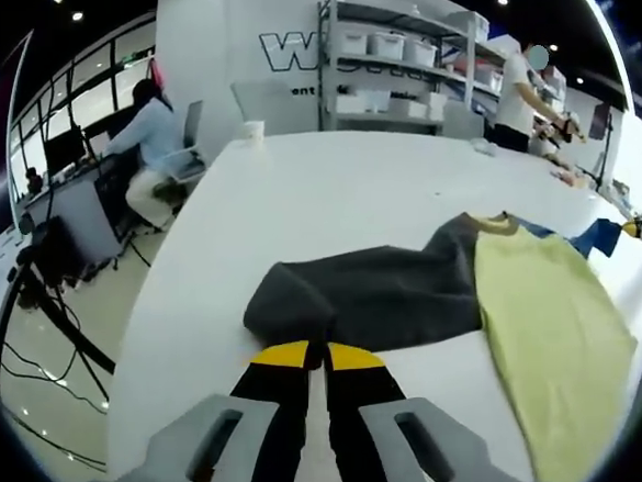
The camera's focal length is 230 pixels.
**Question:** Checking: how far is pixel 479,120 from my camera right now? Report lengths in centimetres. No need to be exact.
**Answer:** 161 centimetres.

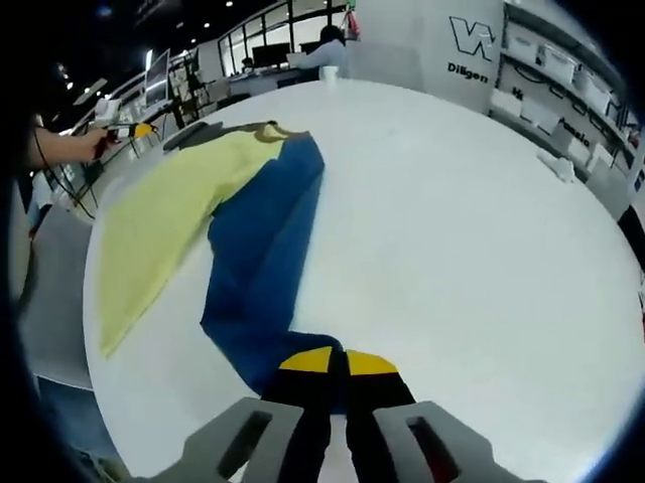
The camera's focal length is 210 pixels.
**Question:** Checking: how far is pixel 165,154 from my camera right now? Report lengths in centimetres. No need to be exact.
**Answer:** 39 centimetres.

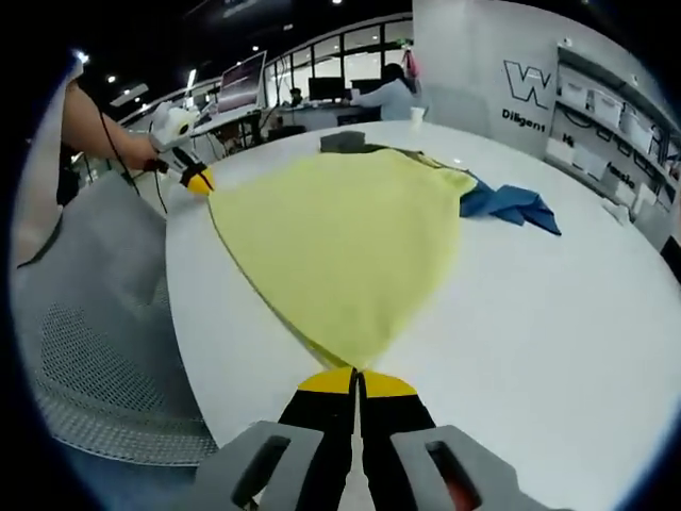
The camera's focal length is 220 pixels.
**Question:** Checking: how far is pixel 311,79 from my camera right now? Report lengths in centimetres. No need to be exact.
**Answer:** 214 centimetres.

